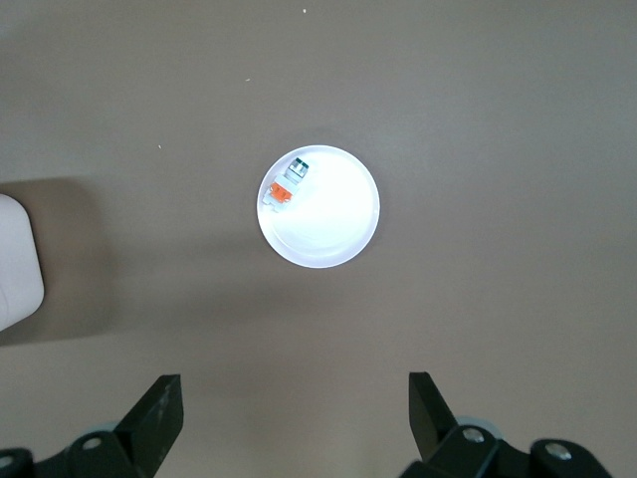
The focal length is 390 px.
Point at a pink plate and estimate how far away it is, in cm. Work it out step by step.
Location: (338, 224)
Opposite edges: (318, 145), (318, 268)
Size in the image = 268 − 145 = 123 px
Real size ≈ 18.6 cm
Depth = focal length × real size ÷ size in the image = 390 × 18.6 ÷ 123 = 59.0 cm
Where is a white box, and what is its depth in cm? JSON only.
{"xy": [15, 261], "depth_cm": 54.3}
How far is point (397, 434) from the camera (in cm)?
65.1
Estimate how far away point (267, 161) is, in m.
0.589
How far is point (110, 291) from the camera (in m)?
0.617
